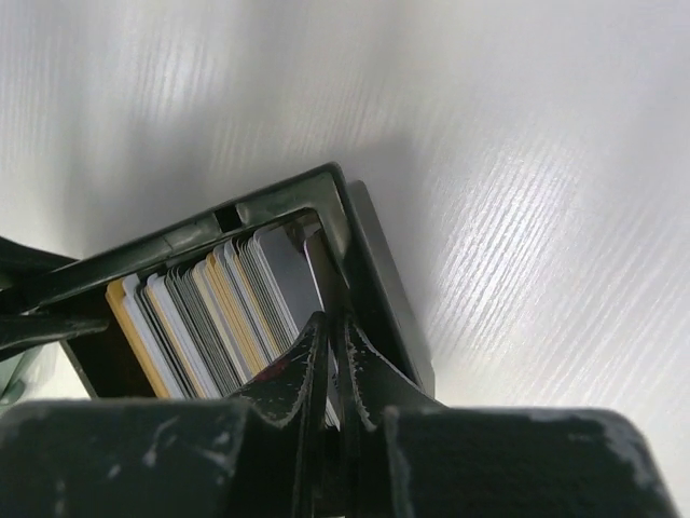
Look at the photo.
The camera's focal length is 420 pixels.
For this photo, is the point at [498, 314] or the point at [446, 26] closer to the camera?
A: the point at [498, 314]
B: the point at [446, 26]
B
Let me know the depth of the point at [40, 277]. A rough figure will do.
6 in
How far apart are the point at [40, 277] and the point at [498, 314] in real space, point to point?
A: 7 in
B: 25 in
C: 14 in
A
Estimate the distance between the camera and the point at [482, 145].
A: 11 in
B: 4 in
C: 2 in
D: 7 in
D
